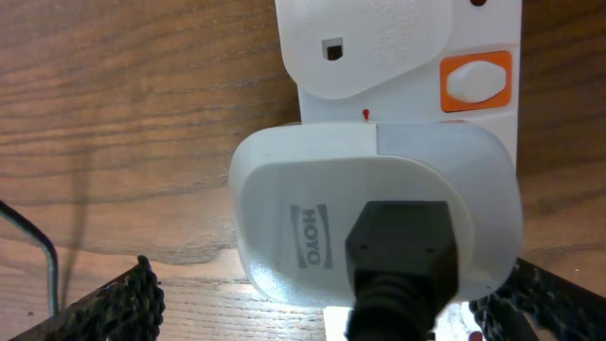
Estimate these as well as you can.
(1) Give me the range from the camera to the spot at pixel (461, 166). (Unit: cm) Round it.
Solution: 6 cm
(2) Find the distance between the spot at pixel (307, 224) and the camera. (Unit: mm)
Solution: 71 mm
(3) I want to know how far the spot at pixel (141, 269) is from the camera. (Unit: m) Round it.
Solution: 0.09 m
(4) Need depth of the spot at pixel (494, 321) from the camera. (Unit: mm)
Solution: 74 mm
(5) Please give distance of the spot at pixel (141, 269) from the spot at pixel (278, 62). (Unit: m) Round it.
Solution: 0.09 m
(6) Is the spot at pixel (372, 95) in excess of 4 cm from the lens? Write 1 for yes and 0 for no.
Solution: 1
